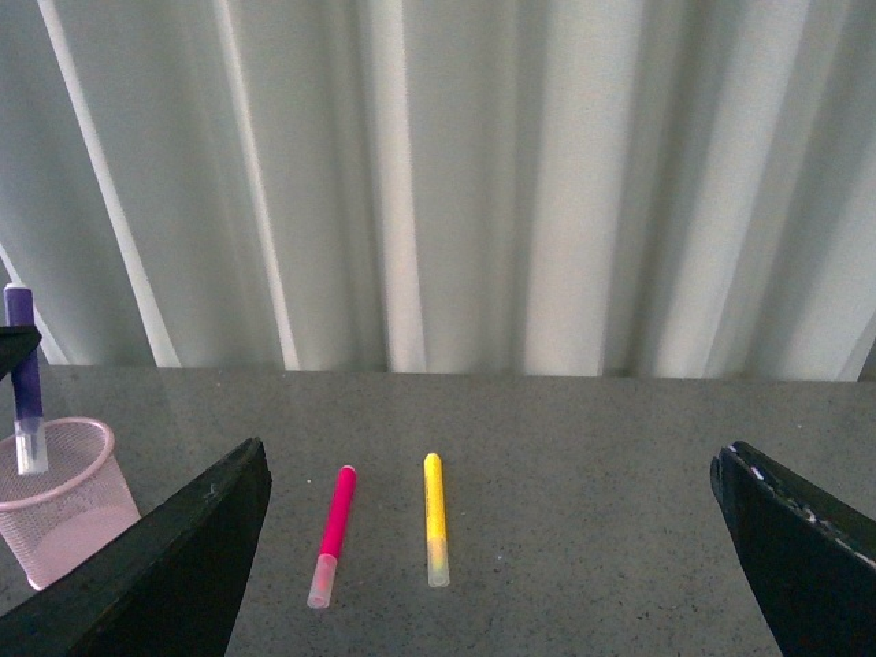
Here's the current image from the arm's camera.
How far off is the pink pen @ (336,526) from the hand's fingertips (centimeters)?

Looks like 37.6 cm.

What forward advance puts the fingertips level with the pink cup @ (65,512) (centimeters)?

18.0 cm more.

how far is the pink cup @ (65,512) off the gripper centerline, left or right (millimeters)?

I'd say 262 mm left.

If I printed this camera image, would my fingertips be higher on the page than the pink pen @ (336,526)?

Yep.

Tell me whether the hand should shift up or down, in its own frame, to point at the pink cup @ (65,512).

To aim directly at the pink cup @ (65,512), the end effector must shift, in its own frame, down.

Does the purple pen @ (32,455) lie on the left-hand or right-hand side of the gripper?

Left.

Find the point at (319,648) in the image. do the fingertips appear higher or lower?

In the image, the fingertips appear higher than the point at (319,648).

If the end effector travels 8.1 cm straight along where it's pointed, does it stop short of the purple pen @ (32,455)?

yep

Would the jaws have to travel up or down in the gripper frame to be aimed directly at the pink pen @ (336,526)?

For pointing at the pink pen @ (336,526), the required vertical shift in the tool frame is down.

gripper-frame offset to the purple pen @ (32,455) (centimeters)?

The gripper should go 24.2 cm left, 14.5 cm down and 15.7 cm forward.

